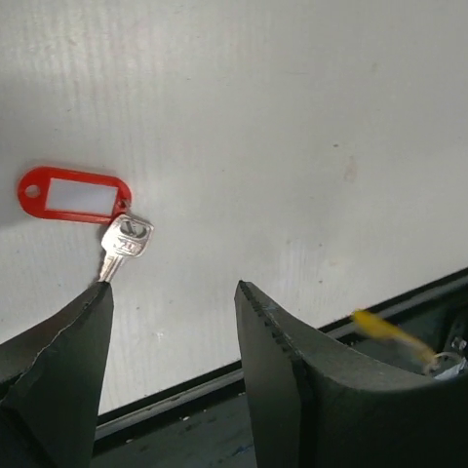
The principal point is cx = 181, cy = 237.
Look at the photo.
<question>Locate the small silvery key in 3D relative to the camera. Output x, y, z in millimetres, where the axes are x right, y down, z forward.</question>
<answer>(-24, -2, 195)</answer>
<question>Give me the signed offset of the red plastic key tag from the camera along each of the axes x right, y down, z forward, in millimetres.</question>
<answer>(-49, -18, 174)</answer>
